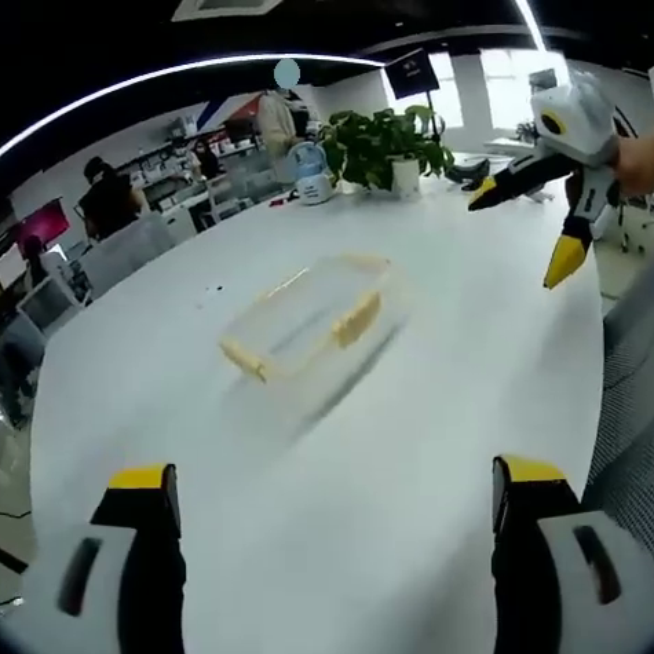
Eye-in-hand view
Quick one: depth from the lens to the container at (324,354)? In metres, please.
Maybe 0.231 m.

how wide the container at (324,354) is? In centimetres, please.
13.1 cm wide.

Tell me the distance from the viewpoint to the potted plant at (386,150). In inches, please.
I'd estimate 25.4 in.

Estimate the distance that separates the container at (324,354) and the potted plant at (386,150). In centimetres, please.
approx 65.3 cm

